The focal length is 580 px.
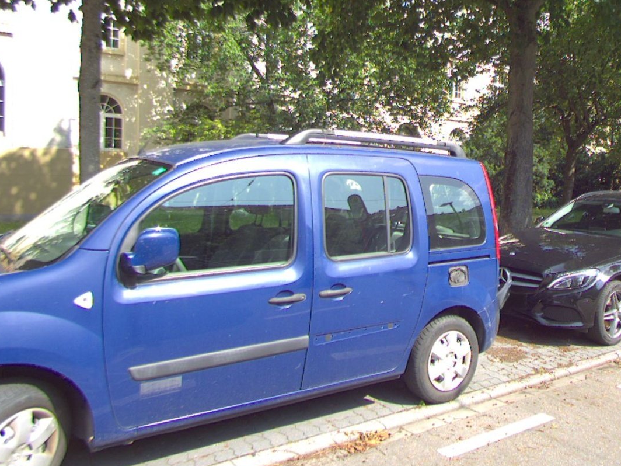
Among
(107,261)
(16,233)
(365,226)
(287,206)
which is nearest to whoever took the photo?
(107,261)

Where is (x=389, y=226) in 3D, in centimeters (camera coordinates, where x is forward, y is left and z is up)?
(439, -60, 5)

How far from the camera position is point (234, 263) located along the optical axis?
445 centimetres

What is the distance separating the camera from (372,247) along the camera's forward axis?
4.37 meters

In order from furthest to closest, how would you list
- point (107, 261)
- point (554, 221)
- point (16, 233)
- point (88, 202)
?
point (554, 221) > point (88, 202) > point (16, 233) > point (107, 261)

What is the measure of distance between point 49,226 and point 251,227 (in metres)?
1.34

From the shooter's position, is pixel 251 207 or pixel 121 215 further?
pixel 251 207

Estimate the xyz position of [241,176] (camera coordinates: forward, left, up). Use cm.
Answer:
(341, 38, 31)

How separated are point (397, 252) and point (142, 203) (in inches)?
64.0

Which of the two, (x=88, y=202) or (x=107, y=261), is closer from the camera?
(x=107, y=261)

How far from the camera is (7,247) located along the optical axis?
11.2ft

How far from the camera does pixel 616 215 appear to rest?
7358 millimetres

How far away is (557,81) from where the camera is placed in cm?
1797

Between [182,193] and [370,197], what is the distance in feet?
8.61

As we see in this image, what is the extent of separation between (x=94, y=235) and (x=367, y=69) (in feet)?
60.9

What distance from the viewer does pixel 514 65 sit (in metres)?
10.6

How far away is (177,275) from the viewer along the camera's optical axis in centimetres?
466

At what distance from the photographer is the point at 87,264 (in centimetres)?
295

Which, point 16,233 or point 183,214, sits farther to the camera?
point 16,233

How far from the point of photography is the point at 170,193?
317 cm

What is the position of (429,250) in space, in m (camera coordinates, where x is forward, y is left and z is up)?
(3.94, -0.83, -0.12)

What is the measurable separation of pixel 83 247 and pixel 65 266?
14cm

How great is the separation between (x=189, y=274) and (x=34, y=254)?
162 cm
